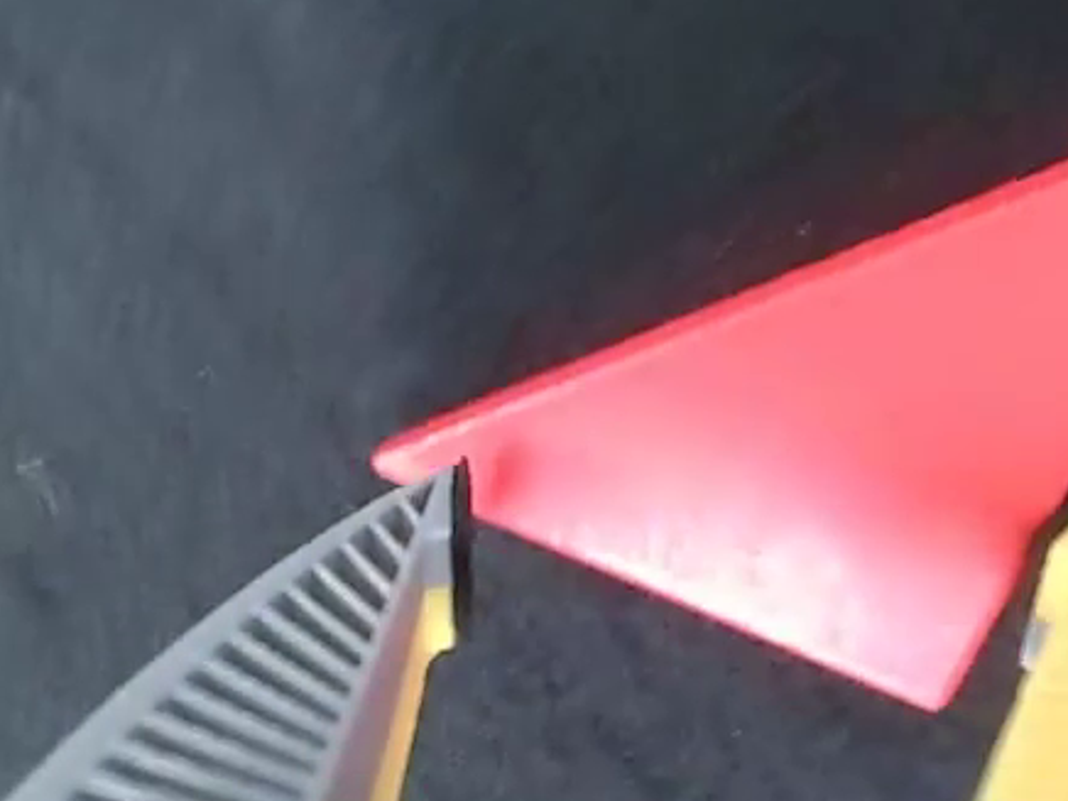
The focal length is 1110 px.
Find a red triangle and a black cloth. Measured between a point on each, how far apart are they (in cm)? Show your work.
Red triangle: at (826, 459), depth ~ 12.5 cm
Black cloth: at (233, 113), depth ~ 13.8 cm
Difference in the image plane ~ 8.1 cm
Depth difference = 13.8 - 12.5 = 1.3 cm
Straight-line distance = sqrt(difference in the image plane**2 + depth difference**2) = sqrt(8.1**2 + 1.3**2) = 8.2 cm
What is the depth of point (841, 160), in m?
0.122
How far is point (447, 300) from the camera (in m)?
0.138
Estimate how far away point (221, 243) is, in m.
0.143
